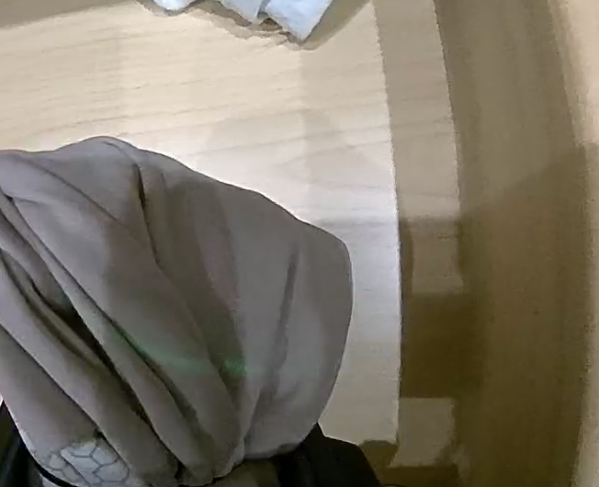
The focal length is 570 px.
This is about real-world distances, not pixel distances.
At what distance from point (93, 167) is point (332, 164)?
0.080 meters

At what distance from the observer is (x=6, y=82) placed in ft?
0.496

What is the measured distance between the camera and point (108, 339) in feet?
0.254

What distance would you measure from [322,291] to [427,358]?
69 mm

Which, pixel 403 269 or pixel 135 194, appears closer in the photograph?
pixel 135 194

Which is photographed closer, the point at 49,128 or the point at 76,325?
the point at 76,325

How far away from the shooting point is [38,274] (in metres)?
0.076

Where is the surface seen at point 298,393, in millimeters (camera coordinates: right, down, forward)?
(0, 25, 92)

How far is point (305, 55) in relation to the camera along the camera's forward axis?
0.503 ft

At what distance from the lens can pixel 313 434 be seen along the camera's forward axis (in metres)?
0.099

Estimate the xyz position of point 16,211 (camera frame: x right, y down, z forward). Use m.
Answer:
(-0.041, -0.005, 0.077)

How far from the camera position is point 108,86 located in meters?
0.152

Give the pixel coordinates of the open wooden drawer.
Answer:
(517, 100)

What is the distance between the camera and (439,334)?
15.1cm

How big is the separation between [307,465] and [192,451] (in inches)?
0.80

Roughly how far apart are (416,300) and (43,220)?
104 mm

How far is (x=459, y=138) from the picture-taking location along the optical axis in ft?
0.492
